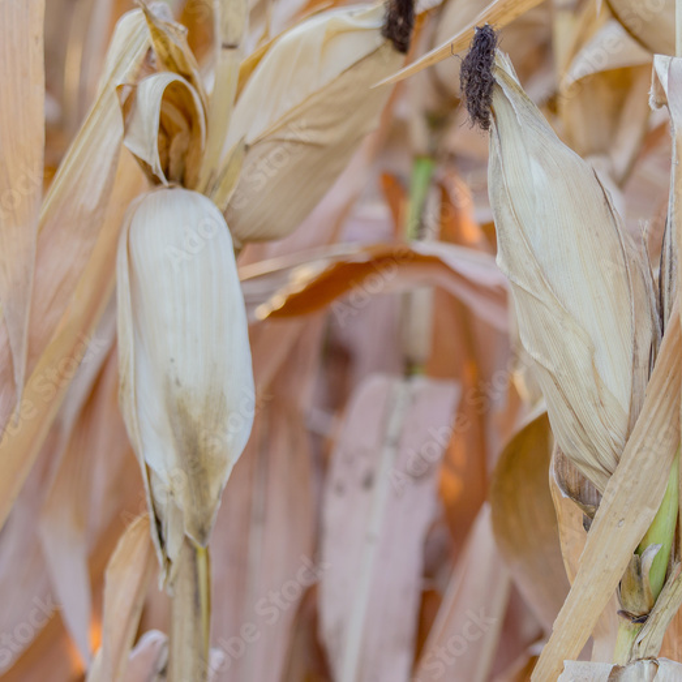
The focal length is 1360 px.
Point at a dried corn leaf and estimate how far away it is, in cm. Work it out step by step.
Position in the image: (528, 520)
Endpoints: (520, 429), (541, 625)
Size in pixels = sqrt((541 - 520)^2 + (625 - 429)^2) = 197 px
True size ≈ 13.1 cm
Depth = focal length * true size / size in pixels = 1360 * 13.1 / 197 = 90.4 cm
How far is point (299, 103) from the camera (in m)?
0.812
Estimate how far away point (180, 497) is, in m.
0.733
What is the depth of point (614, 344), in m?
0.640
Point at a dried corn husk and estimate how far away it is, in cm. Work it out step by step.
Position in the image: (566, 275)
Endpoints: (492, 41), (605, 483)
Size in pixels = sqrt((605 - 492)^2 + (483 - 41)^2) = 456 px
True size ≈ 21.7 cm
Depth = focal length * true size / size in pixels = 1360 * 21.7 / 456 = 64.7 cm
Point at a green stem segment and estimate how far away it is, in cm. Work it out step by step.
Position in the image: (657, 567)
Endpoints: (621, 661), (678, 453)
Size in pixels = sqrt((678 - 621)^2 + (661 - 453)^2) = 216 px
True size ≈ 10.4 cm
Depth = focal length * true size / size in pixels = 1360 * 10.4 / 216 = 65.5 cm
